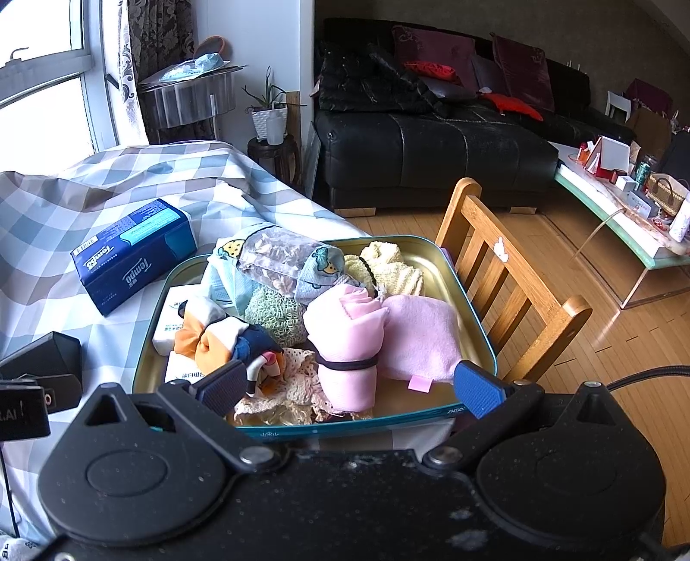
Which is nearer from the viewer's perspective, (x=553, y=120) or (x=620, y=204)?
(x=620, y=204)

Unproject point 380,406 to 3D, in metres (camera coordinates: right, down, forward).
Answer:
(0.021, 0.088, 0.222)

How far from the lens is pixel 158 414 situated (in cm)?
7.2

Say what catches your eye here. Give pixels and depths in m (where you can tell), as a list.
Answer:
- printed pouch [280,259]: 0.257 m
- blue Tempo tissue pack [133,255]: 0.308 m
- wooden chair [522,265]: 0.273 m
- teal metal tin [448,286]: 0.325 m
- pink rolled cloth [349,341]: 0.209 m
- glass coffee table [624,219]

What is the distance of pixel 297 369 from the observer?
23.1 cm

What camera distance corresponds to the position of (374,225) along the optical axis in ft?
3.830

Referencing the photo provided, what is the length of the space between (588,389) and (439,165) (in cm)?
110.8

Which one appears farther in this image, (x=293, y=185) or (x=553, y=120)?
(x=553, y=120)

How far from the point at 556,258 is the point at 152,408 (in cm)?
133.4

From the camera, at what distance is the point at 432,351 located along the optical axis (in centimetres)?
22.9

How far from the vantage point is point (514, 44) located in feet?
5.801

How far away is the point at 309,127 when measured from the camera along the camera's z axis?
1218mm

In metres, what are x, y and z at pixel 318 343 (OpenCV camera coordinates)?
(-0.024, 0.041, 0.222)

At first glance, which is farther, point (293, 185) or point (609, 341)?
point (293, 185)

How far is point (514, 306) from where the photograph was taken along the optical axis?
28.9 cm

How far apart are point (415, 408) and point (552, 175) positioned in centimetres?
135.9

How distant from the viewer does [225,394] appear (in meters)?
0.103

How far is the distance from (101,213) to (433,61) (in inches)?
85.70
